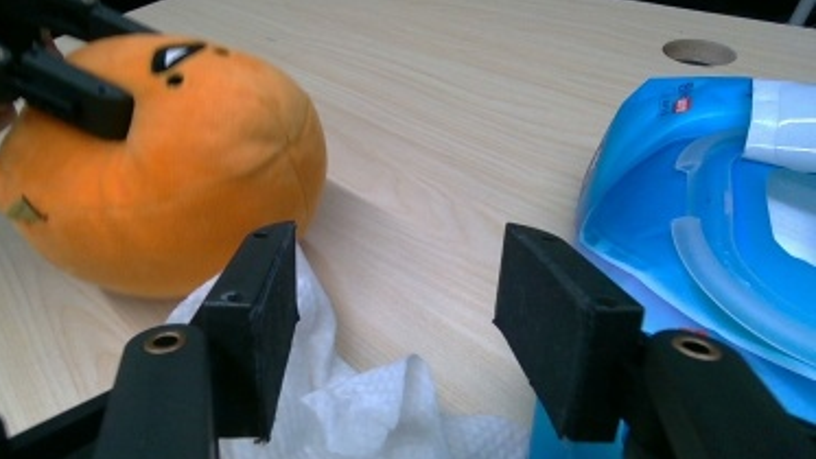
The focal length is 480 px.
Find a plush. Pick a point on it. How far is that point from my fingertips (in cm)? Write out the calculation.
Where the fingertips would meet: pixel (389, 250), depth ≈ 11.2 cm
Plush: pixel (138, 208), depth ≈ 17.5 cm
Ahead = object depth − fingertip depth = 17.5 − 11.2 = 6.3 cm
Right of the fingertips ≈ -8.7 cm
Down from the fingertips ≈ -1.2 cm
Straight-line distance = √(ahead² + right² + down²) = √(6.3² + (-8.7)² + (-1.2)²) = 10.8 cm
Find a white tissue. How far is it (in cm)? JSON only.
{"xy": [364, 431], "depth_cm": 16.0}
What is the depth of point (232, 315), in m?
0.067
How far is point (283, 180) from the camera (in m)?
0.187
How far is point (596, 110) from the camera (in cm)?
32.3
